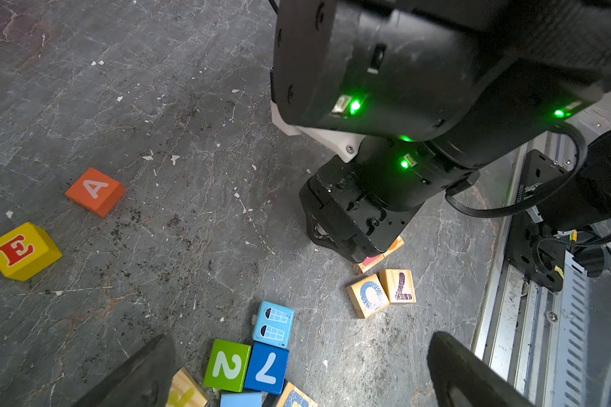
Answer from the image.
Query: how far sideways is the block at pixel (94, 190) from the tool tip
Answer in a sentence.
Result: Compared with the fingertips, the block at pixel (94, 190) sits off to the side by 178 millimeters to the left.
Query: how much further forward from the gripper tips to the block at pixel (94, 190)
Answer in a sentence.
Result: Depth-wise, along the approach, the block at pixel (94, 190) lies in front of the fingers by 144 millimeters.
